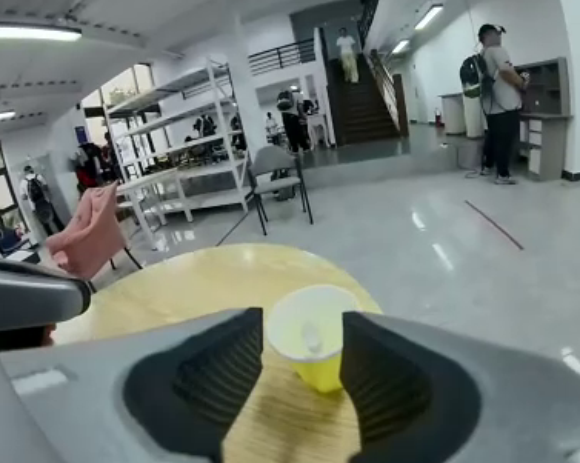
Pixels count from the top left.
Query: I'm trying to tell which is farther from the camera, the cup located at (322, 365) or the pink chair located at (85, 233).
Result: The pink chair, I'd say.
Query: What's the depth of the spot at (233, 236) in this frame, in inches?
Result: 98.9 in.
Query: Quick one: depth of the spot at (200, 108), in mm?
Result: It's roughly 2739 mm from the lens.
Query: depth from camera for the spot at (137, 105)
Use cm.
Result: Roughly 303.4 cm.
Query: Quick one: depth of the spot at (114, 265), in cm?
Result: About 234.3 cm.
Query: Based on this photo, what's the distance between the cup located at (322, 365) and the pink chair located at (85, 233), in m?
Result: Straight line: 2.169 m.
